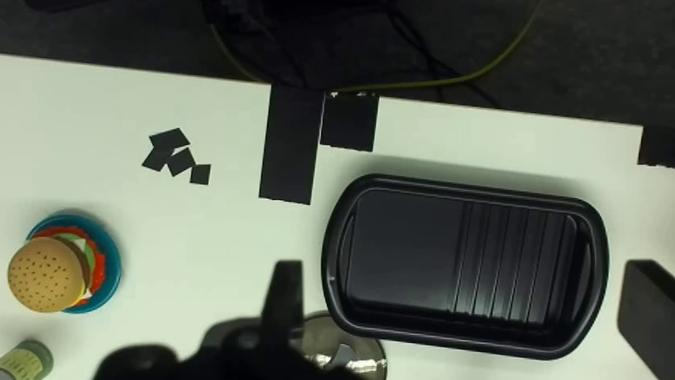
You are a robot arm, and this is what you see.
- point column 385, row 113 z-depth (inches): 21.3
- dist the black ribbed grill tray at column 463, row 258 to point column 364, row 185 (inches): 4.7
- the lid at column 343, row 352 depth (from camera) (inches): 22.7
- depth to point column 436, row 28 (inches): 51.6
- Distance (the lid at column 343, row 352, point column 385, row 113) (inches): 9.3
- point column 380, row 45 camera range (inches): 52.0
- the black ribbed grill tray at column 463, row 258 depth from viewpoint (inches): 21.8
